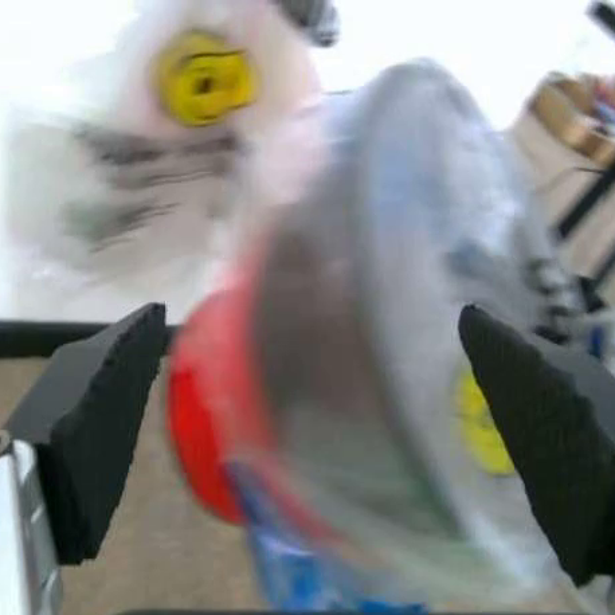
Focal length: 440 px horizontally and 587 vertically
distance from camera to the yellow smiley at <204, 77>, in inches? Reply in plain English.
The yellow smiley at <204, 77> lies at roughly 15.6 inches from the camera.
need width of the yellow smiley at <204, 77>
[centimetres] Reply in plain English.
To fit around the yellow smiley at <204, 77>, the fingers should spread 8.9 centimetres.
